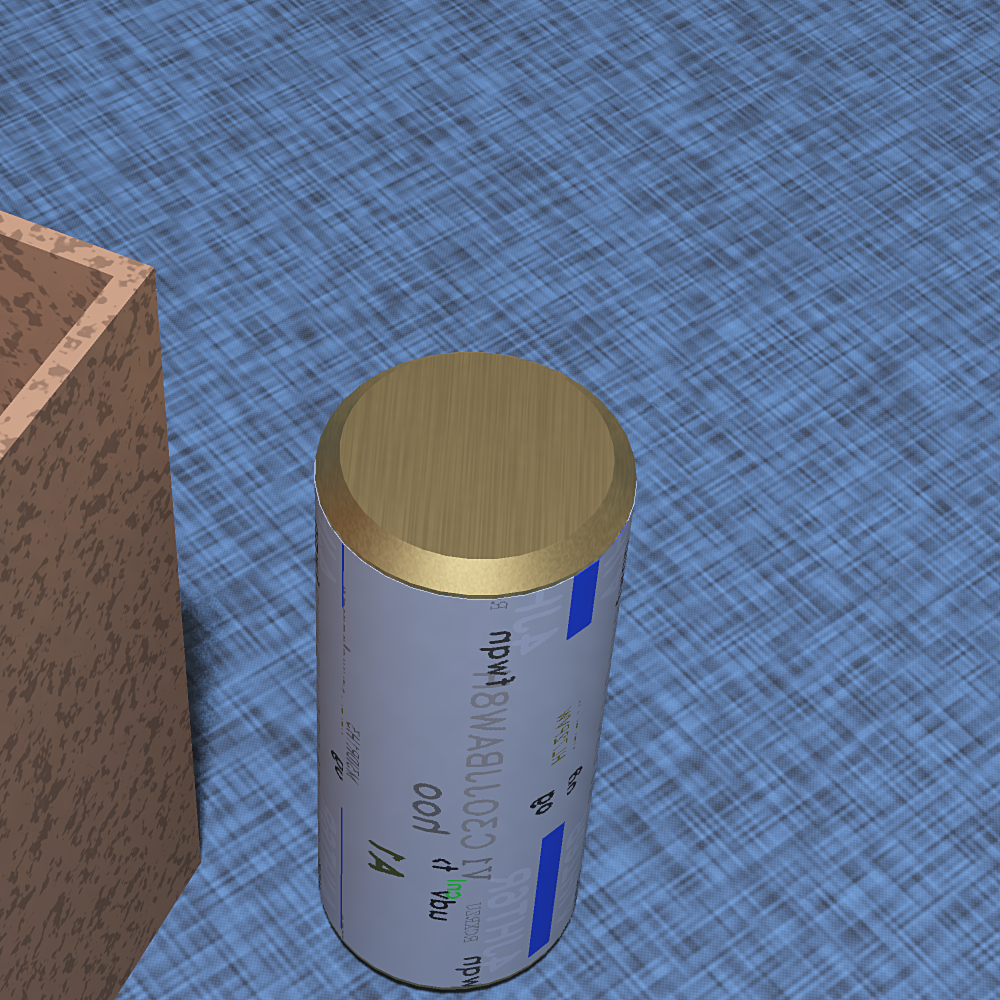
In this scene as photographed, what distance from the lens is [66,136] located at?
641 mm

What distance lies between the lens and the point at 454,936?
0.464m

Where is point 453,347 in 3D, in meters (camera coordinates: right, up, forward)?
(-0.011, 0.037, 0.598)

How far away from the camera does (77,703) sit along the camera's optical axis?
15.93 inches

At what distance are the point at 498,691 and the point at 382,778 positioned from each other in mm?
37

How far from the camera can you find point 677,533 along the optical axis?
1.849 feet

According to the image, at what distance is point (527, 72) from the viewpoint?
0.667 m

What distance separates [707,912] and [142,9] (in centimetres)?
31.6

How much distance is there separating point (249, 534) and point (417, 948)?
0.125m

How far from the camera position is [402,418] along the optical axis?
402 mm

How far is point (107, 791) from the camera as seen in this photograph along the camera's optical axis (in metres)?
0.433

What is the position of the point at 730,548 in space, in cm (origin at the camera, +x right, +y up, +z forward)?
(5.3, -1.1, 56.1)

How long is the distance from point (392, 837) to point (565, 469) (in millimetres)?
86

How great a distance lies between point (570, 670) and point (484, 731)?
18 mm

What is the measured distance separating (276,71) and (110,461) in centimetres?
30.1

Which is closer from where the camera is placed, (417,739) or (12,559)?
(12,559)

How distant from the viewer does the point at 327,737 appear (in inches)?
17.33

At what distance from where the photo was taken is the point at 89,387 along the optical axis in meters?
0.364

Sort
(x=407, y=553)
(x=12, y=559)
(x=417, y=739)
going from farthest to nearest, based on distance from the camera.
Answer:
1. (x=417, y=739)
2. (x=407, y=553)
3. (x=12, y=559)

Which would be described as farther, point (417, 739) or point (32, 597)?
point (417, 739)

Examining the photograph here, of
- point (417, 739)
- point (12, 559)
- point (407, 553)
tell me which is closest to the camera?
point (12, 559)

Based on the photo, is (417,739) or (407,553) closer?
(407,553)

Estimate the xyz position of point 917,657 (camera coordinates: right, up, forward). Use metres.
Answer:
(0.093, -0.035, 0.544)
